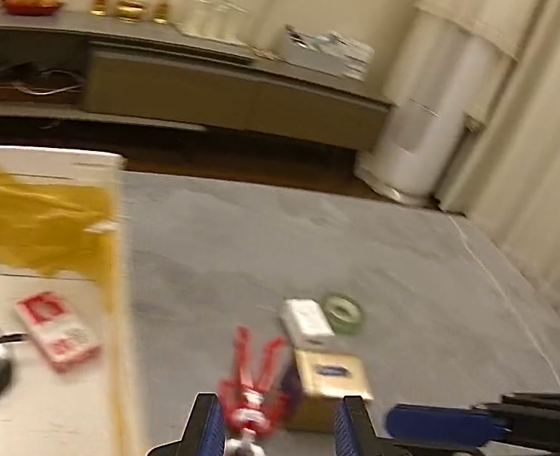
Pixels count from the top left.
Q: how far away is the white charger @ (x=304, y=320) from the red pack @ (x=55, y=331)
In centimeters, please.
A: 21.1 cm.
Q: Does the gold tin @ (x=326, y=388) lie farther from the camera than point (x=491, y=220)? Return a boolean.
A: False
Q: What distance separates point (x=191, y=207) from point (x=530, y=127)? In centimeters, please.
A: 174.1 cm.
